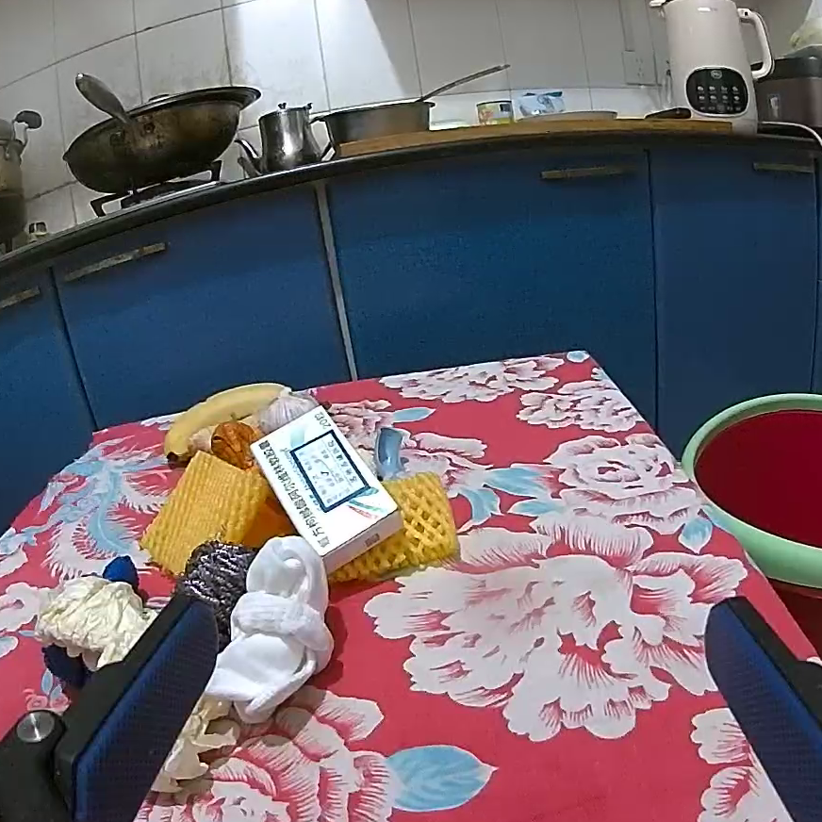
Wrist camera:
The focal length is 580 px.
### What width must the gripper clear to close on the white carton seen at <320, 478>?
5.0 cm

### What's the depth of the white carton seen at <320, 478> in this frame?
30.2 cm

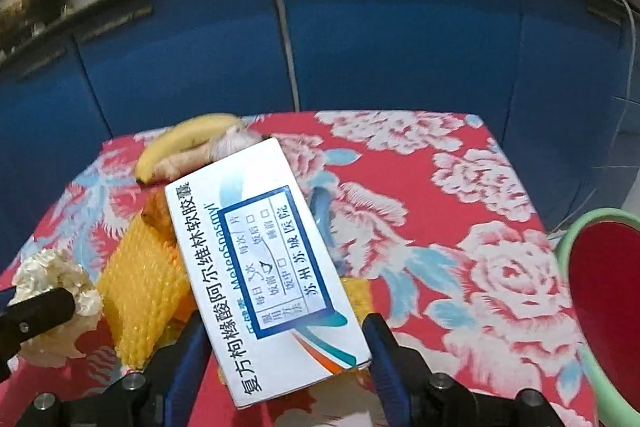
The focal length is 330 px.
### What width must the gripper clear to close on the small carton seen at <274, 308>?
4.9 cm

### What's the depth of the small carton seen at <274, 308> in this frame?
10.6 cm

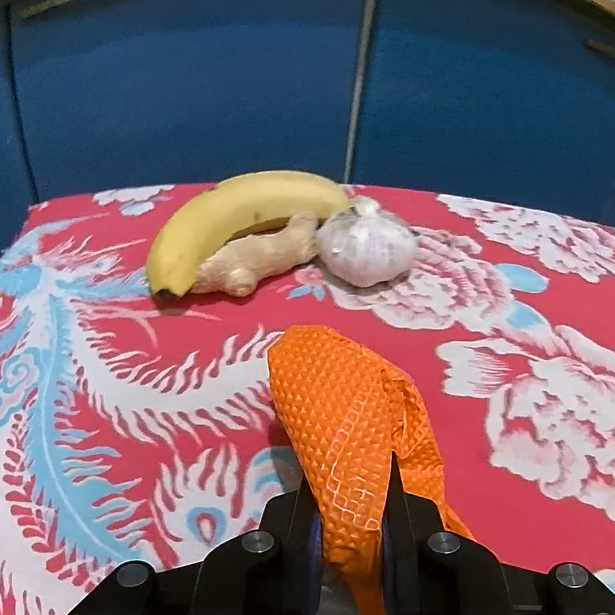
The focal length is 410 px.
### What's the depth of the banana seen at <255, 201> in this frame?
23.4 cm

